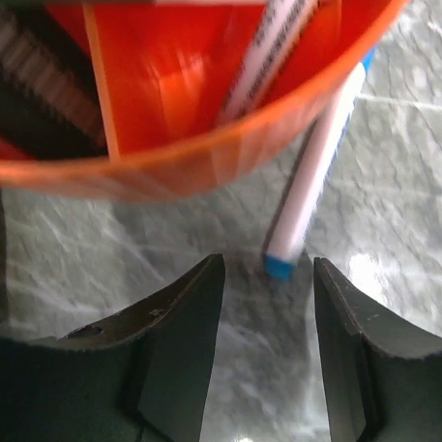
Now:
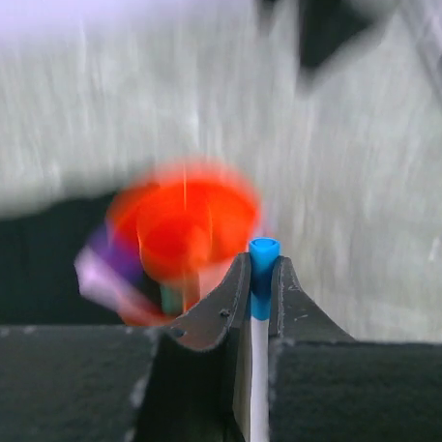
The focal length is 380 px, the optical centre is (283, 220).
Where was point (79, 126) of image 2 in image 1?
out of view
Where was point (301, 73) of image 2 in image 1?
out of view
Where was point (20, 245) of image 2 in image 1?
out of view
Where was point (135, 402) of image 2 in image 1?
on the gripper
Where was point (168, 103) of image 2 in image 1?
out of view
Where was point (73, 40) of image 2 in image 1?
out of view
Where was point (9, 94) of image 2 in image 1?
out of view
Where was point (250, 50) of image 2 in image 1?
out of view
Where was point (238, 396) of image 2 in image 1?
on the gripper
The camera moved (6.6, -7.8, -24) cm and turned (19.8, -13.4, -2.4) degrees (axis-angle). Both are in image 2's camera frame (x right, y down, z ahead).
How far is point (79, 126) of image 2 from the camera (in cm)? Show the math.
Match in image 1: out of view, so can't triangulate
Depth by eye: about 50.9 cm
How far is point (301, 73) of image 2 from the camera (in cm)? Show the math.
Match in image 1: out of view, so can't triangulate
Depth by eye: about 28.2 cm
